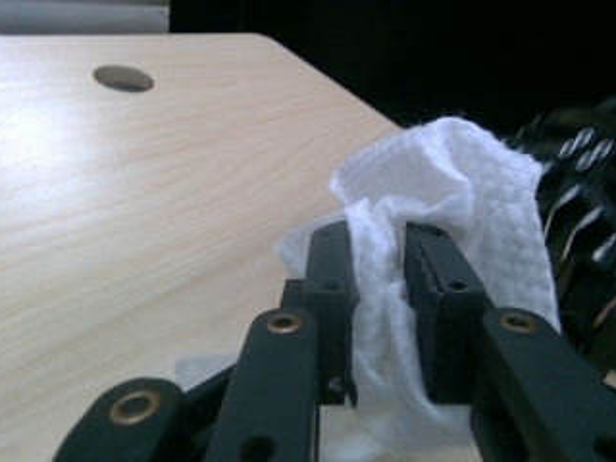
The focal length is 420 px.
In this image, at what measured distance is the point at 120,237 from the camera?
26.0cm

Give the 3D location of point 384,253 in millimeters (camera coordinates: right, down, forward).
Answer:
(18, 5, 95)

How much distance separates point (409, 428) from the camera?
0.280 feet

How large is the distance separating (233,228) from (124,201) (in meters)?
0.072

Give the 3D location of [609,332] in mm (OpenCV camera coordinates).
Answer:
(74, 25, 96)

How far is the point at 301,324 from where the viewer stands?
0.228 ft

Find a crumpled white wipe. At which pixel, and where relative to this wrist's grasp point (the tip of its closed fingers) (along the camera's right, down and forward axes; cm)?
(453, 178), offset (1.5, -1.9, -2.1)

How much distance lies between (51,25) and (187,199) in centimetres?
128.5

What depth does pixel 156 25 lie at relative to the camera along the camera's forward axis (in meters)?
1.447

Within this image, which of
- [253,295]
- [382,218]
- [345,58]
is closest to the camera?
[382,218]

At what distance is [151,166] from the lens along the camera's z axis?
12.39 inches

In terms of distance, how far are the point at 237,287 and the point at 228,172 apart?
0.115m

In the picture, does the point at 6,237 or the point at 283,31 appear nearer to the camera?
the point at 6,237

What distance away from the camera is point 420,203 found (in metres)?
0.095

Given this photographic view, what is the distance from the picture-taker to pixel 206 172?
0.329 meters

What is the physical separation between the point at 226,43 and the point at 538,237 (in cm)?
50.9

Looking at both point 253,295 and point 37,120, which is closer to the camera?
point 253,295

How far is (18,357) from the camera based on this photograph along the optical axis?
0.643 ft
